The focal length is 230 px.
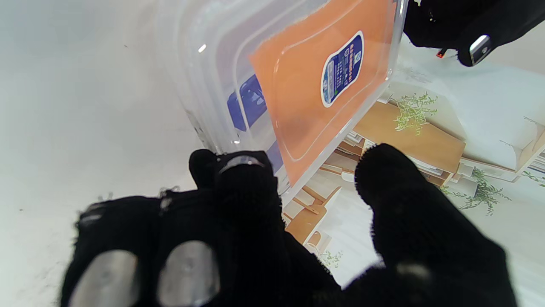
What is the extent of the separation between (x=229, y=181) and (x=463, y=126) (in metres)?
0.996

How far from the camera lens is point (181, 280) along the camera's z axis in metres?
0.061

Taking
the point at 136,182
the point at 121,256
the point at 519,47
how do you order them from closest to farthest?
the point at 121,256 → the point at 136,182 → the point at 519,47

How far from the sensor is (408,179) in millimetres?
87

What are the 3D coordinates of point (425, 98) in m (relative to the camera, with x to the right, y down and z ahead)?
(0.576, -0.210, 0.824)

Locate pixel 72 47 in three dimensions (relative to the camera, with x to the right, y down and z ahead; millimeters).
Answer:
(-91, -52, 108)

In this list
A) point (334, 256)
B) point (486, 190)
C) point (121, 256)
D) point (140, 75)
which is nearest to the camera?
point (121, 256)

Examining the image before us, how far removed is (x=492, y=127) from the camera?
773mm

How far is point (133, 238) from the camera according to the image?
71 mm

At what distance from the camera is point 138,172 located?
18.1 cm

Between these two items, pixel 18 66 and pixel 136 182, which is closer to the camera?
pixel 18 66

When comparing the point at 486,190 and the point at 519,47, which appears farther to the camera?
the point at 519,47

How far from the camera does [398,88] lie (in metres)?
0.862

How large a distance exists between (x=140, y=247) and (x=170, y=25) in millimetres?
129

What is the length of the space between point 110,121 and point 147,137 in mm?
32

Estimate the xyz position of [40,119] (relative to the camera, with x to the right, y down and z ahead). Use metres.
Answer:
(-0.109, -0.018, 0.112)

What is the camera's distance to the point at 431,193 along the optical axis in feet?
0.262

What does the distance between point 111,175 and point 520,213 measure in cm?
89.5

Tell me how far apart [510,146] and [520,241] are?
1.192 feet

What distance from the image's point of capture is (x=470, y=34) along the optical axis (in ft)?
0.452

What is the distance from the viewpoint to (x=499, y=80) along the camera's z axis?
788 millimetres

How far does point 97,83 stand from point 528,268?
834 mm

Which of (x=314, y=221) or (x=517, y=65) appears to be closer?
(x=314, y=221)
